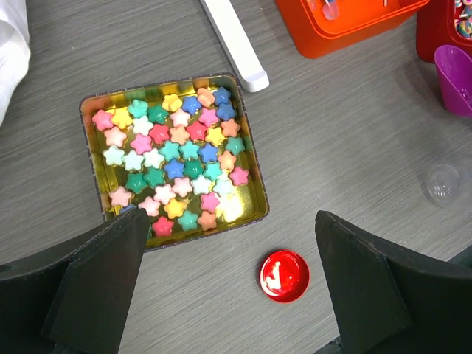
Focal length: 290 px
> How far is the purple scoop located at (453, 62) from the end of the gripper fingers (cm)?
42.3 cm.
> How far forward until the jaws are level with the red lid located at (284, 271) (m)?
0.062 m.
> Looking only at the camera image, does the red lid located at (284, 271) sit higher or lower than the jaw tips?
Lower.
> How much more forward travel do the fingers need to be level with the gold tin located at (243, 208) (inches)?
4.6 in.
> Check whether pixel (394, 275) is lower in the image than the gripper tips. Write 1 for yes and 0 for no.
1.
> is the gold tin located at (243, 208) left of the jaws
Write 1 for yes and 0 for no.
0
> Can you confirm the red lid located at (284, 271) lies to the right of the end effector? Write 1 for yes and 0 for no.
1
